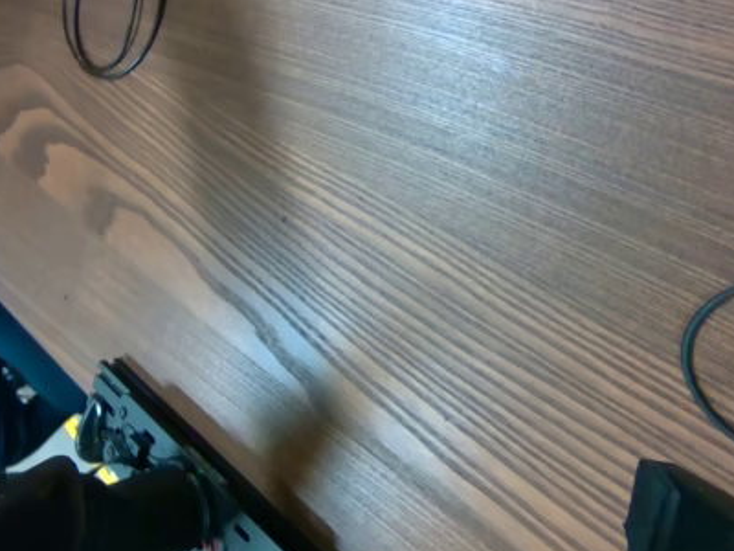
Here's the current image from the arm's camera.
measured depth of point (6, 373) ... 1265 millimeters
point (116, 392) distance from point (696, 125) ... 449 millimeters
depth reading for point (88, 89) ... 535 millimeters
